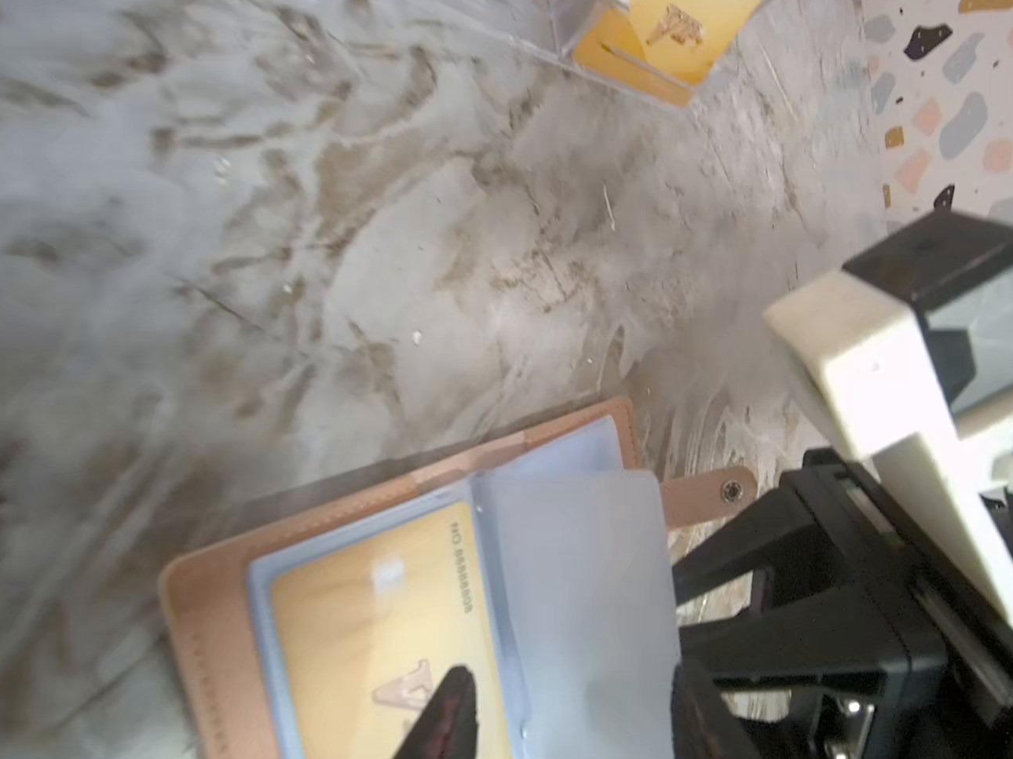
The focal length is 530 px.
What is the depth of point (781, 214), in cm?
36.6
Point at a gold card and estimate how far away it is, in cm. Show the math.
Location: (382, 611)
Edges: (291, 697), (495, 659)
Apparent size = sqrt((495 - 291)^2 + (697 - 659)^2) = 208 px
Physical size ≈ 5.7 cm
Depth = focal length * physical size / apparent size = 530 * 5.7 / 208 = 14.5 cm
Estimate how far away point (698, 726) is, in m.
0.077
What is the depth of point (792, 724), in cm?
15.5
